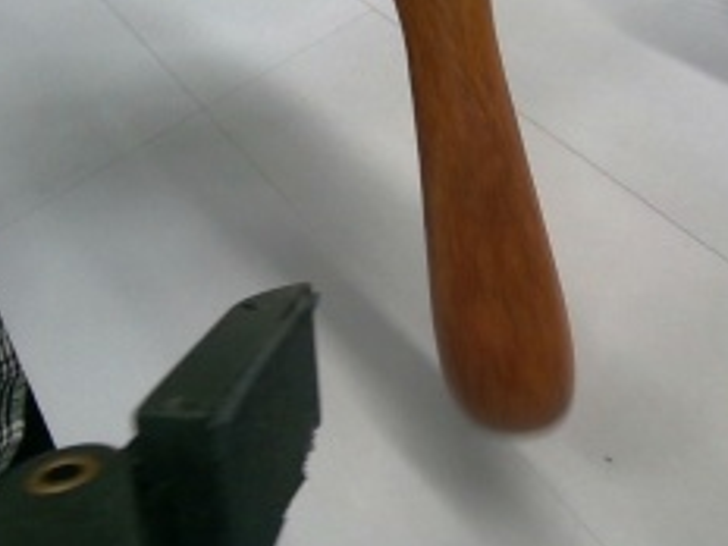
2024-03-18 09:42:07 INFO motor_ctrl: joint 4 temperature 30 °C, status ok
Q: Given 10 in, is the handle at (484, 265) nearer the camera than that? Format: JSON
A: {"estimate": true}
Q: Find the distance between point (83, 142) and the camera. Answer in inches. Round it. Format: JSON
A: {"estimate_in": 13}
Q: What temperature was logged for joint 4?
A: The logged temperature for joint 4 was 30 °C.
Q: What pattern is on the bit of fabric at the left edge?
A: plaid
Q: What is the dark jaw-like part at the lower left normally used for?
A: gripping objects
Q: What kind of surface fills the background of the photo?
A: It is a pale, smooth surface with thin seams, like a tiled floor.
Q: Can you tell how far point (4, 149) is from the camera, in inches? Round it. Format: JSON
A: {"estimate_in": 13}
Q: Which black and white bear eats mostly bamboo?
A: the giant panda
